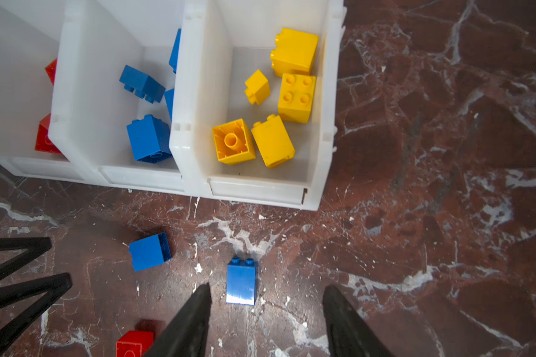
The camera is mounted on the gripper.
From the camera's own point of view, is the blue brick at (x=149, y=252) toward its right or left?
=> Left
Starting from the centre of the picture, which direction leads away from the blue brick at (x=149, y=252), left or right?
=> Right
